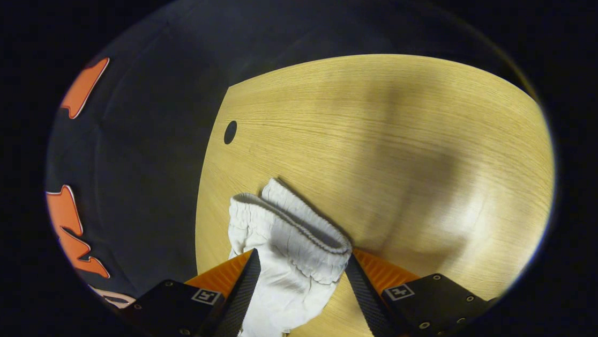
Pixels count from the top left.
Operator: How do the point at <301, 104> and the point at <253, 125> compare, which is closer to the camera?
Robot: the point at <301, 104>
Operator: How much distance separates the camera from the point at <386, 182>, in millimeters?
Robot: about 138 millimeters
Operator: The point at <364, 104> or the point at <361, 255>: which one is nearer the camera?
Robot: the point at <361, 255>
